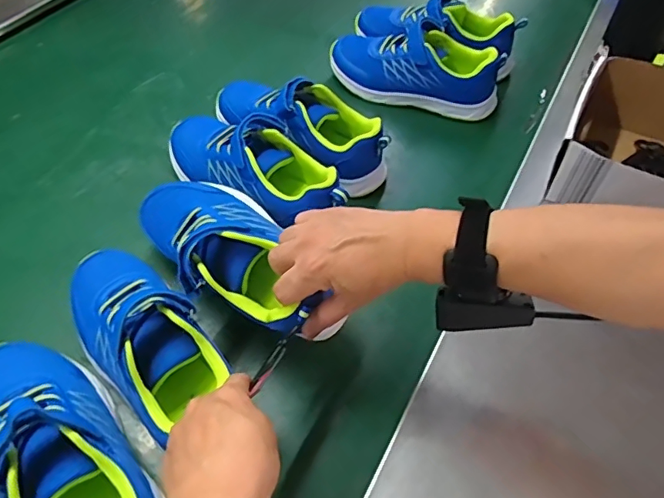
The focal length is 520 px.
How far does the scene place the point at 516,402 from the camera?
1.745 ft

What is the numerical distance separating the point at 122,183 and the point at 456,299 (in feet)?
1.43

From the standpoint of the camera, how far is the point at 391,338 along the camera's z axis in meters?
0.53

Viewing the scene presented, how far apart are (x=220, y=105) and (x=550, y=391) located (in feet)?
1.66

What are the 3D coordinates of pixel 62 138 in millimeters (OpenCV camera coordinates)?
(-345, -141, 658)

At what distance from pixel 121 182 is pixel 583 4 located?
910 mm

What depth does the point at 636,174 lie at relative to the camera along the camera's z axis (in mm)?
500

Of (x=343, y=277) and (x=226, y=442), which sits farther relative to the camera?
(x=343, y=277)

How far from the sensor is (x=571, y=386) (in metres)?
0.51

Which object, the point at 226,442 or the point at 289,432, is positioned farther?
the point at 289,432

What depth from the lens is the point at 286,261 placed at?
414mm

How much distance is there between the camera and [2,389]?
1.391 ft

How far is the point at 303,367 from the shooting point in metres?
0.52

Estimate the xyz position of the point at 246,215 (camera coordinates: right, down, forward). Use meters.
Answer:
(-0.081, -0.032, 0.492)

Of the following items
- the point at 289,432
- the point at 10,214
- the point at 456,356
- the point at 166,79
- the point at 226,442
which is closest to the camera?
the point at 226,442

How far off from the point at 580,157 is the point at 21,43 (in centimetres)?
79.6

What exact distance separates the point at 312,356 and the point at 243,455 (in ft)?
0.77

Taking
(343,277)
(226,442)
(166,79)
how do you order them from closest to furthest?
(226,442), (343,277), (166,79)

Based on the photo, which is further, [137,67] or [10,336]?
[137,67]

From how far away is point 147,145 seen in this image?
666 millimetres

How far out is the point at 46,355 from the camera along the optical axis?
0.46 meters

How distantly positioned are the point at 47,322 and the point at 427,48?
1.790 feet

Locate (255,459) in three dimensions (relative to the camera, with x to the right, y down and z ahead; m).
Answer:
(-0.042, 0.115, 0.289)
